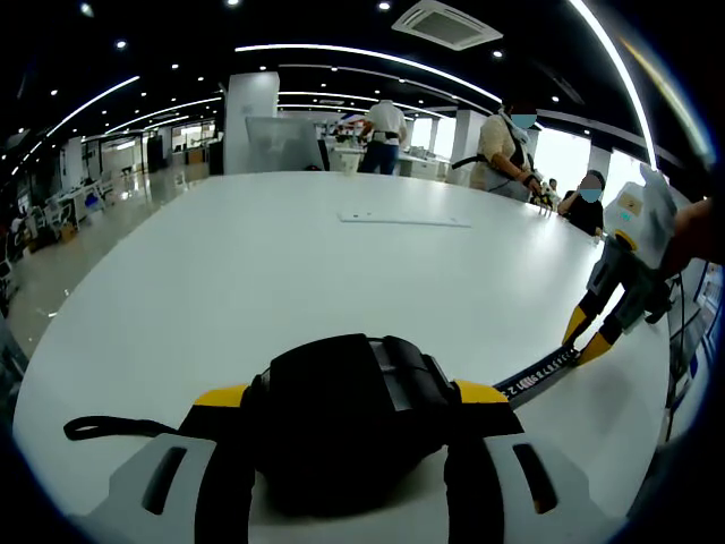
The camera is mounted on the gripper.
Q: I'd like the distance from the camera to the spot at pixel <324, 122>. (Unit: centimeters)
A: approximately 485.1 centimeters
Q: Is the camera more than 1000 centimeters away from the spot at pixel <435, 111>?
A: no
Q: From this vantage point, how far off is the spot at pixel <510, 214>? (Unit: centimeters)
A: approximately 75.0 centimeters
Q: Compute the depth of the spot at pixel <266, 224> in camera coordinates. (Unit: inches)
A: approximately 15.3 inches
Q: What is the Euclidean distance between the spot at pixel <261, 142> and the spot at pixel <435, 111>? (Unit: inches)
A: approximately 241.4 inches
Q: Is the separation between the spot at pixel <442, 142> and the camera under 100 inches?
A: no
